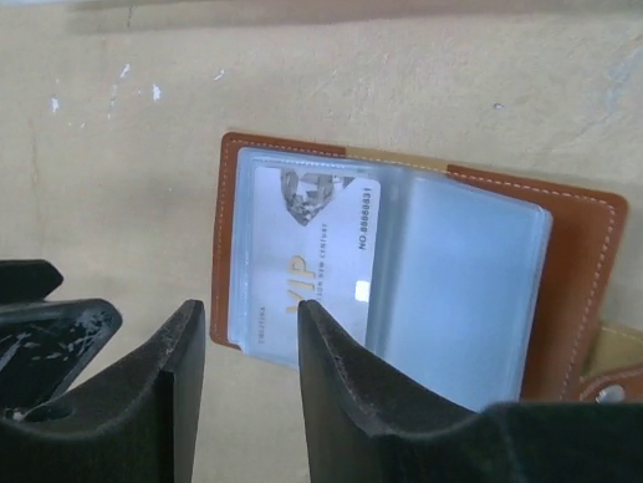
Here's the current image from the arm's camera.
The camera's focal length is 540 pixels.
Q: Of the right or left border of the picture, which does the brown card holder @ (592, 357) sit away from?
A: left
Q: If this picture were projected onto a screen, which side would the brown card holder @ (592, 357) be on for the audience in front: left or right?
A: right
